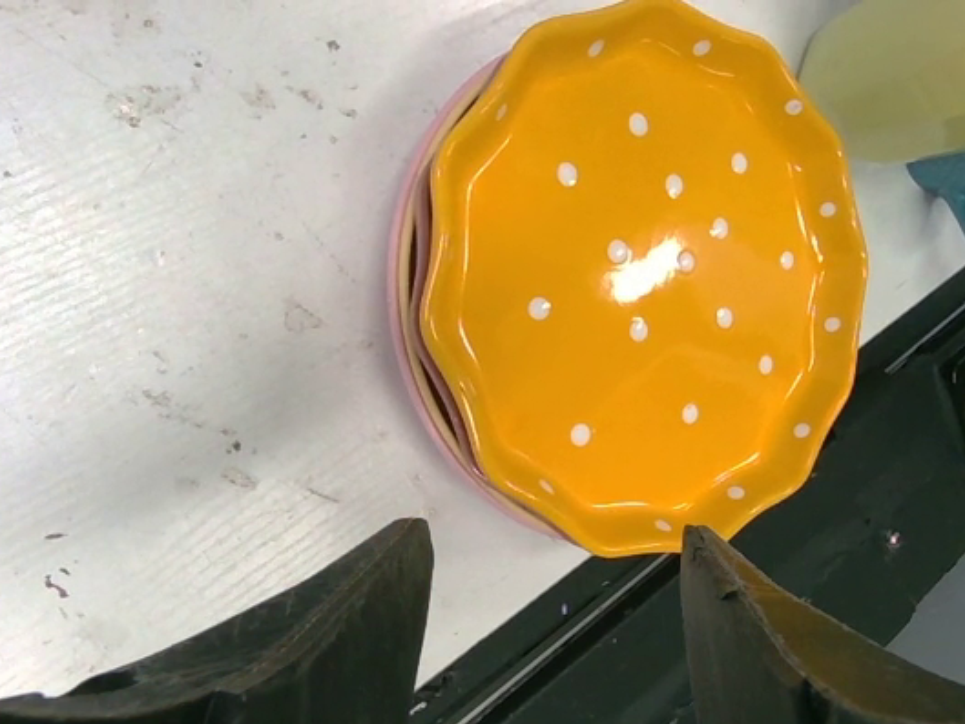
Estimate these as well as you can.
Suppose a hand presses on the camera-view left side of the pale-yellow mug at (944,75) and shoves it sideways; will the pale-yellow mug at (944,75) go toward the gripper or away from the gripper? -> away from the gripper
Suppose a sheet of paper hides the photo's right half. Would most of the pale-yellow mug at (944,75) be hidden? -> yes
